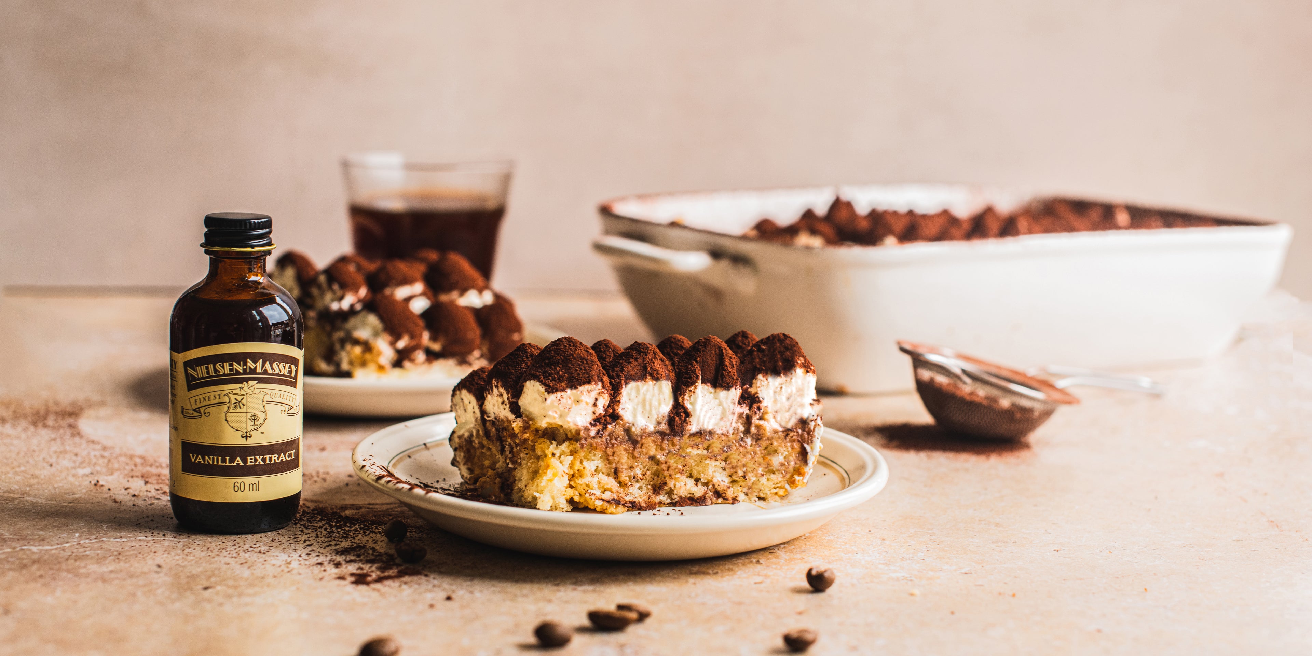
Input: Determine the distance from the white ceramic plate at (612, 534) to the amber glass bottle at (235, 386).
Output: 117 mm
Input: Which one's nearer, the white baking dish or the tiramisu slice at (640, 423)?
Output: the tiramisu slice
Input: Depth to the fine mesh sieve, please.
Output: 610 mm
Input: Give me the direct distance from the fine mesh sieve at (997, 391) to the tiramisu slice at (640, 423).
Output: 173 mm
Input: depth from camera for the amber glass bottle at (235, 386)
Output: 470 mm
Input: Compared with the white ceramic plate at (612, 534), is the espresso glass at (425, 206) closer to the camera?
Output: nope
